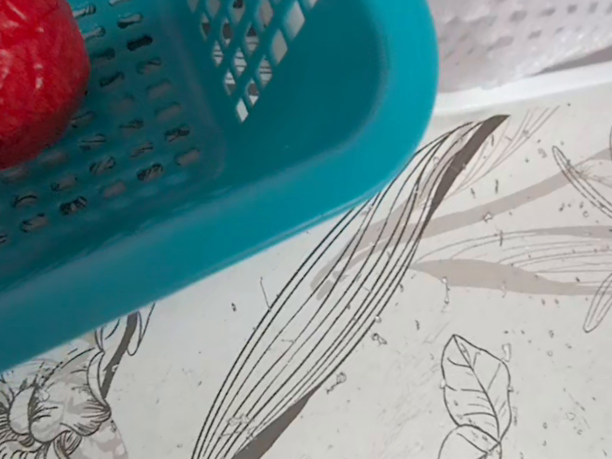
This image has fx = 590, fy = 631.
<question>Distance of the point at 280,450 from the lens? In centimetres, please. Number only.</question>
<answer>21.5</answer>
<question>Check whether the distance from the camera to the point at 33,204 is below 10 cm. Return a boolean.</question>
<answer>False</answer>
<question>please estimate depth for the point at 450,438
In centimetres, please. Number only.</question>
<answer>22.6</answer>
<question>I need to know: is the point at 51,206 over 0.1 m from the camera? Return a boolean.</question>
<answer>True</answer>
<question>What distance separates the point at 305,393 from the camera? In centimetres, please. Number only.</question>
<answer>22.0</answer>
